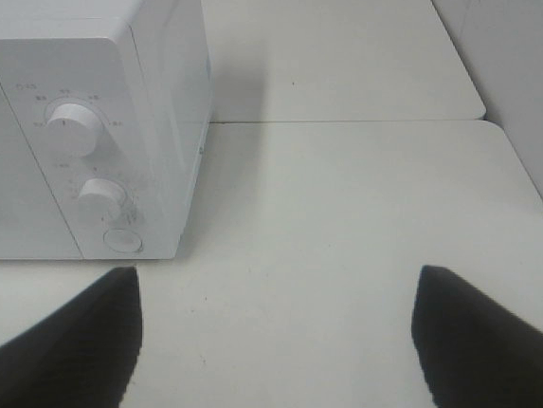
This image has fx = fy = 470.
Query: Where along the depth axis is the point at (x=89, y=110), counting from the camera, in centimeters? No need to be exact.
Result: I'd estimate 34 centimeters.
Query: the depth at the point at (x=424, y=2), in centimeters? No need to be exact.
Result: It's roughly 88 centimeters from the lens.
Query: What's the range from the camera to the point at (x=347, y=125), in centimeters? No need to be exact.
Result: 64 centimeters.
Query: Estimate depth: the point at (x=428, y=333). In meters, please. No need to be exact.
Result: Depth: 0.11 meters.
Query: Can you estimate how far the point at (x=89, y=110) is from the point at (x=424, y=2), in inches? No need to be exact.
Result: 30 inches or so.
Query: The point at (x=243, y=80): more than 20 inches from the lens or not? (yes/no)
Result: yes
